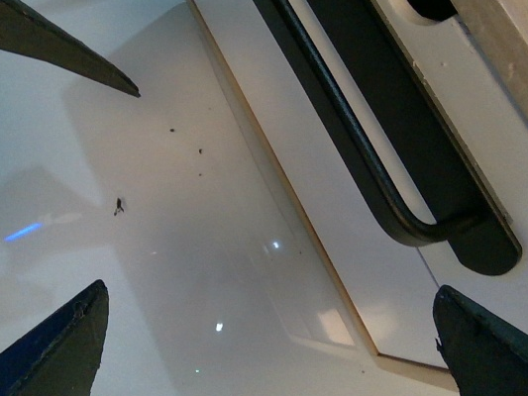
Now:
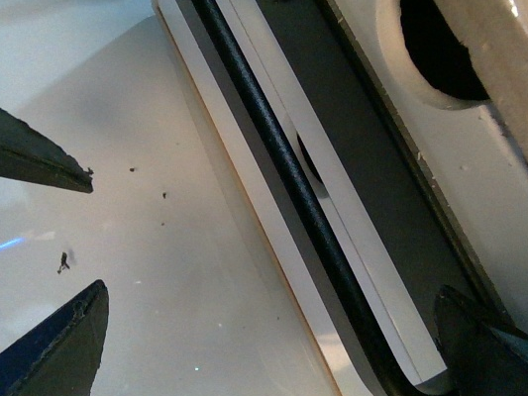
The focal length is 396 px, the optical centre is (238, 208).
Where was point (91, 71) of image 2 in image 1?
[134, 49]
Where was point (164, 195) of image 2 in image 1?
[200, 151]
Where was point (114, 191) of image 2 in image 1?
[157, 149]
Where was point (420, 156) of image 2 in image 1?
[414, 64]
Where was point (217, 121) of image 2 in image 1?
[244, 86]
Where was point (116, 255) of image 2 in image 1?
[161, 202]
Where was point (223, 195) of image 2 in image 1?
[249, 151]
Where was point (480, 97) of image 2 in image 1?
[451, 14]
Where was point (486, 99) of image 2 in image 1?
[455, 13]
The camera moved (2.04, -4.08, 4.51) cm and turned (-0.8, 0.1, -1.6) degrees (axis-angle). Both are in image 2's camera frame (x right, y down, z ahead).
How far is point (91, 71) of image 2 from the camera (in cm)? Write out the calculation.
Same point in image 1: (134, 49)
Lens distortion: small
Without the rotation = (134, 49) rotated by (0.8, -0.1, 1.6) degrees = (137, 40)
Disparity in x = 137 - 91 = 46 px
Pixels from centre = 137 - 238 = -101 px
Depth = (focal length · move right - pixels from centre · move ahead) / disparity = (396 · 2.04 - (-101) · 4.51) / 46 = (807.84 - (-455.51)) / 46 = 1263.35 / 46 = 27.5 cm
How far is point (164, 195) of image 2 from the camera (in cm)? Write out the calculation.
Same point in image 1: (200, 151)
Lens distortion: small
Without the rotation = (200, 151) rotated by (0.8, -0.1, 1.6) degrees = (201, 144)
Disparity in y = 144 - 195 = -51 px
Pixels from centre = 144 - 208 = -64 px
Depth = (focal length · move down - pixels from centre · move ahead) / disparity = (396 · (-4.08) - (-64) · 4.51) / (-51) = (-1615.68 - (-288.64)) / (-51) = -1327.04 / (-51) = 26.0 cm
